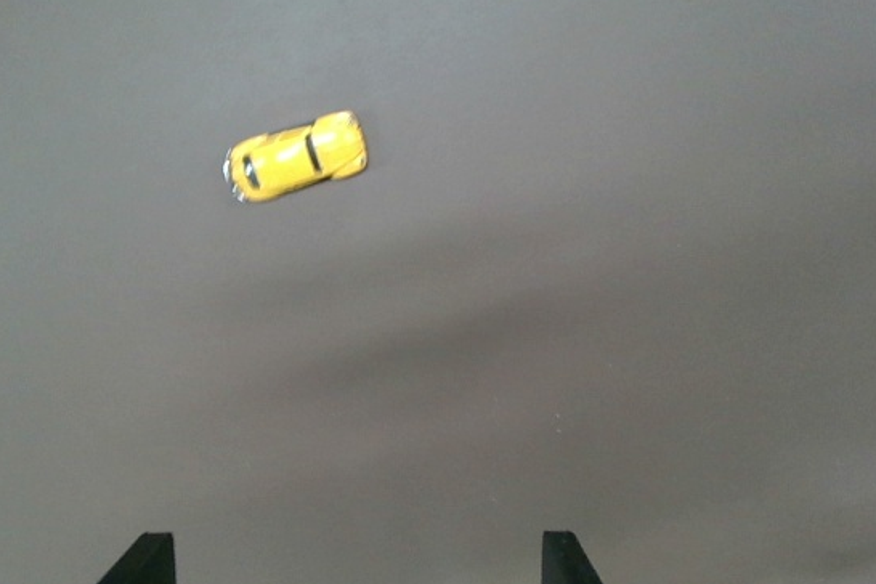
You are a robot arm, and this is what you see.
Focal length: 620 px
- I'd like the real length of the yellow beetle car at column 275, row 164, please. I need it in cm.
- 11.2 centimeters
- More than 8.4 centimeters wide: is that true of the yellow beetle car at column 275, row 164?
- Nope
